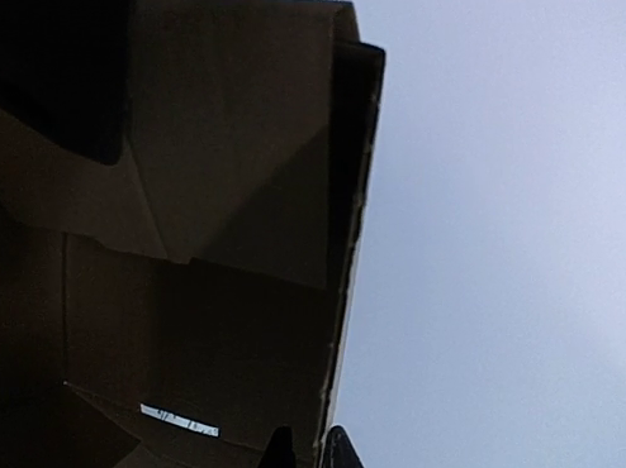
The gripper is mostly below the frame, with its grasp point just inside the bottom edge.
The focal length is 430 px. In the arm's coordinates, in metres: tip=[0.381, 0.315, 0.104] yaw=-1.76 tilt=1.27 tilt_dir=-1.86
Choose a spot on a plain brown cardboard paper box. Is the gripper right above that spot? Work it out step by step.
Plain brown cardboard paper box: pixel (28, 323)
Going straight down, the gripper lands at: (28, 345)
Gap right in the picture ≈ 0.004 m
Gap up in the picture ≈ 0.006 m
Picture right, in the arm's axes = (cos(yaw), sin(yaw)) = (cos(-1.76), sin(-1.76)) = (-0.188, -0.982)
Picture up, in the arm's axes = (-sin(yaw), cos(yaw)) = (0.982, -0.188)
Move = gap right × picture right + gap up × picture up = 0.004 × (-0.188, -0.982) + 0.006 × (0.982, -0.188) = (0.005, -0.005) m
Goal = tip + move = (0.381, 0.315) + (0.005, -0.005) = (0.386, 0.310) m
Distance to move = √(0.005² + (-0.005)²) = 0.007 m
Lined up (within 0.02 m)? 0.007 < 0.02, so yes
